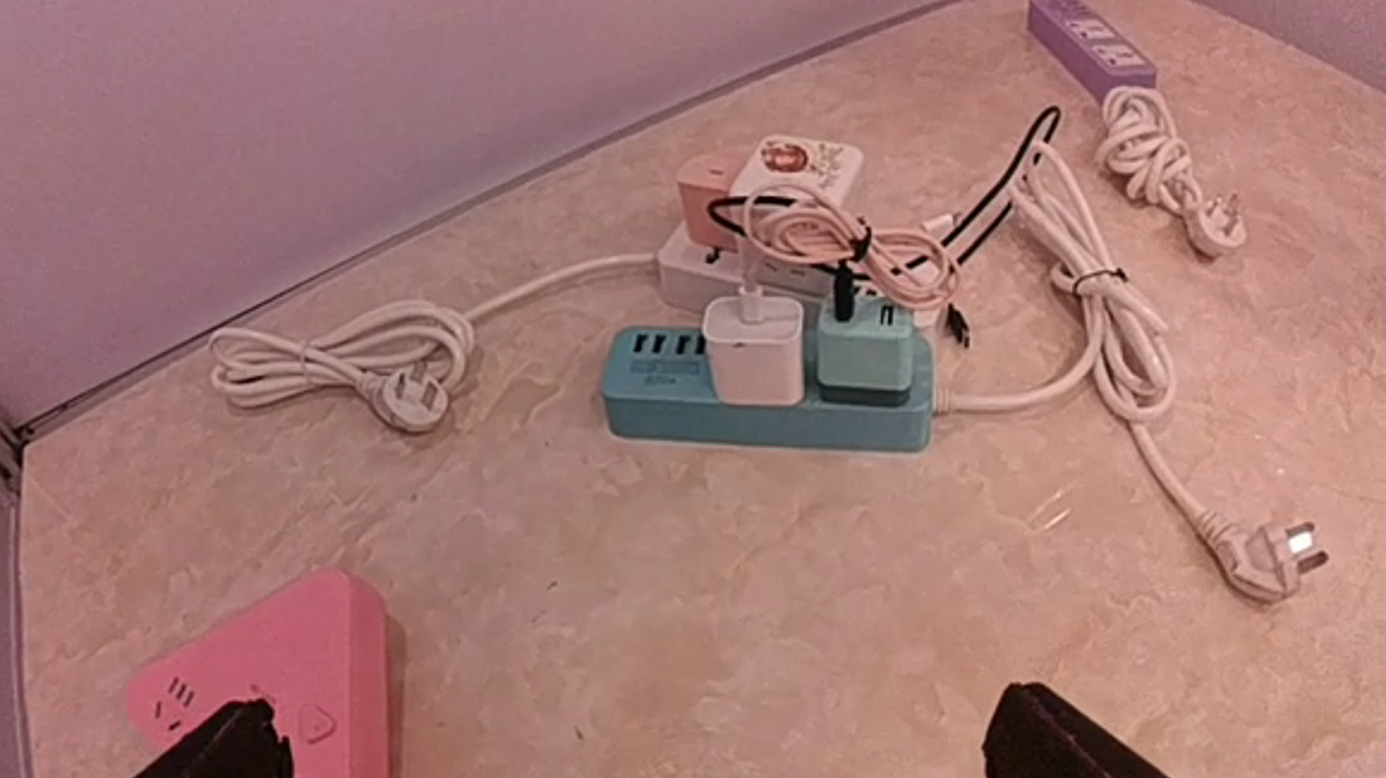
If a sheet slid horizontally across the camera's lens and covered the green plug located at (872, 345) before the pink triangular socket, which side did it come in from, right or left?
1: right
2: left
1
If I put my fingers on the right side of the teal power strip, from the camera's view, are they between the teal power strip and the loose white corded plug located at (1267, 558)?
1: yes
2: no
1
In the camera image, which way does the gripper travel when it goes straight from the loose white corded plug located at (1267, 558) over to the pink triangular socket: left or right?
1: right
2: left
2
